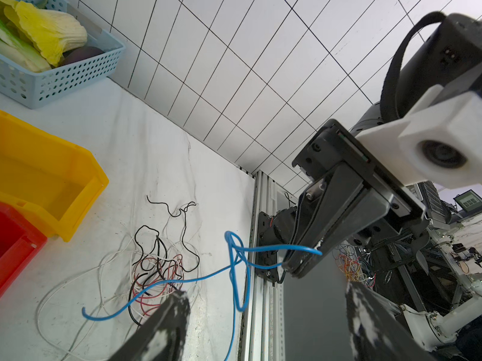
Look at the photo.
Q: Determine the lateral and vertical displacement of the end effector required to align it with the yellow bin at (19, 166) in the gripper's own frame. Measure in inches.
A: Left by 14.8 in / down by 1.5 in
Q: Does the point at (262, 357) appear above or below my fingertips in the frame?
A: Below
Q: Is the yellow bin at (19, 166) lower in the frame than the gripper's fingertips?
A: No
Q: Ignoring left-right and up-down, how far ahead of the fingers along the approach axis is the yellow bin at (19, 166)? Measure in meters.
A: 0.238 m
